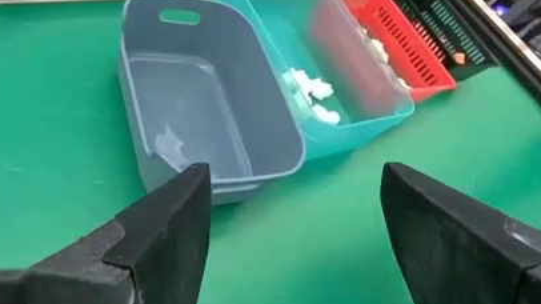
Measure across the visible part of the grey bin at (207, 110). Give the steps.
Actual span ≈ 11.1 cm
Edge pixels: (127, 110), (275, 77)
Span in pixels = √((275 - 127)² + (110 - 77)²) = 152 px
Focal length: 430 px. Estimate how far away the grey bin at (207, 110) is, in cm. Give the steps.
Distance from the camera = focal length × actual span / span in pixels = 430 × 11.1 / 152 = 31.4 cm
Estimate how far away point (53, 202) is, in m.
0.250
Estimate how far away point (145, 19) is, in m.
0.321
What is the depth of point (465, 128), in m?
0.543
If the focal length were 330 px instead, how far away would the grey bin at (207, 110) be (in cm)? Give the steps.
Distance from the camera = focal length × actual span / span in pixels = 330 × 11.1 / 152 = 24.1 cm
